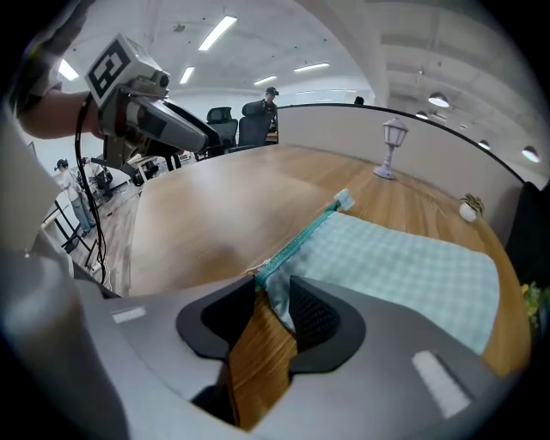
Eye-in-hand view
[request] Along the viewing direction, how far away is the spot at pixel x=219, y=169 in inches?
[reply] 15.9 in
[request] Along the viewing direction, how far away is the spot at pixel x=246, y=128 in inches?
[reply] 50.3 in
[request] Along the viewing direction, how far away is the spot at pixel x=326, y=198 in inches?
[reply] 9.1 in
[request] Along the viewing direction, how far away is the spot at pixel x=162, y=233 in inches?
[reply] 6.5 in
